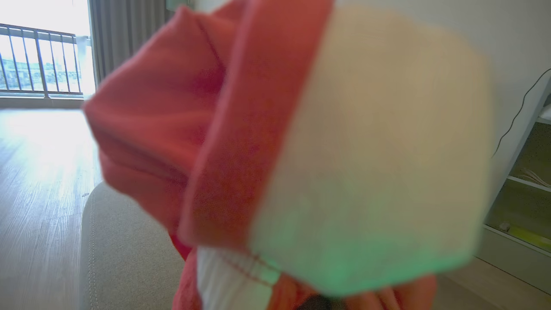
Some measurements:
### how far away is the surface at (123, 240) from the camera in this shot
338 mm

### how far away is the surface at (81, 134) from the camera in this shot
1824 mm

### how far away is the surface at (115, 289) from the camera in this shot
269 mm

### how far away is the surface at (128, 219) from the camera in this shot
383 mm

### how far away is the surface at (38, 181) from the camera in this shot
1086 mm

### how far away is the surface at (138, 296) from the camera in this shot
261 mm

